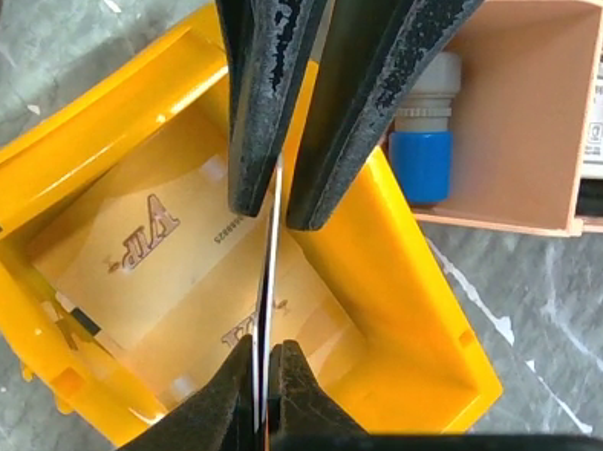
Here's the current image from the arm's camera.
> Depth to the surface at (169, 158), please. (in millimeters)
233 mm.
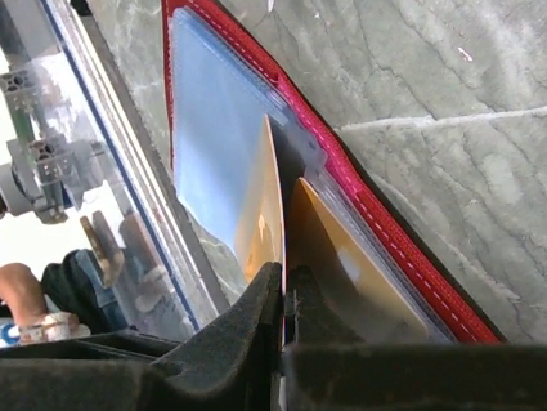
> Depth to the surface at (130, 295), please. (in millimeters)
655 mm.
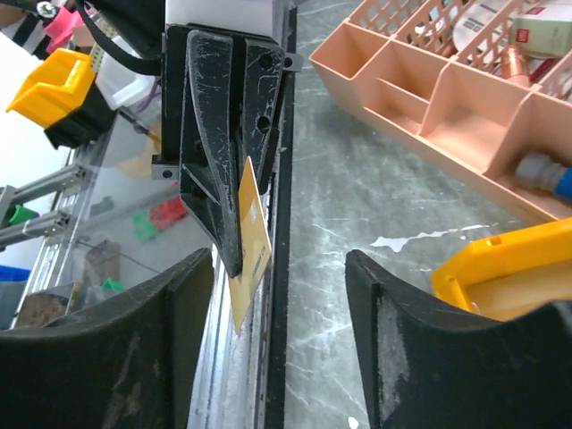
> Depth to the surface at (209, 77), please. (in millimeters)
176 mm.
